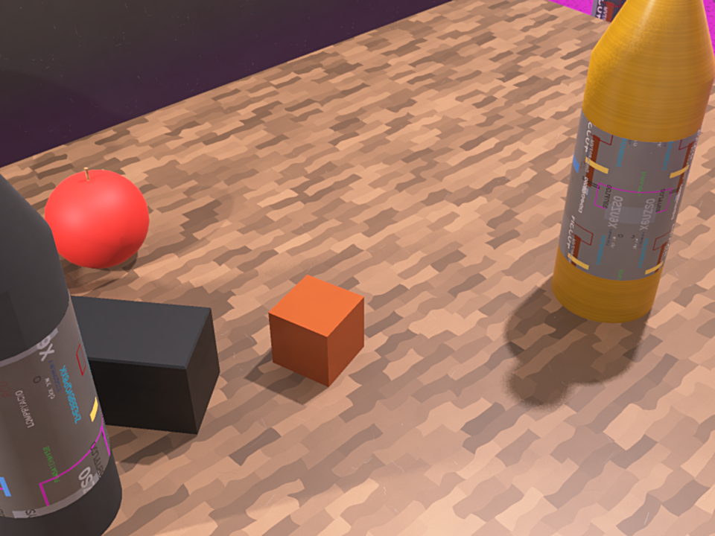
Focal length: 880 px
| the cube @ (317, 330) z-depth | 22.1 inches |
| pixel (56, 211) vs pixel (598, 104) nearer | pixel (598, 104) |
| pixel (522, 365) z distance from camera | 23.6 inches |
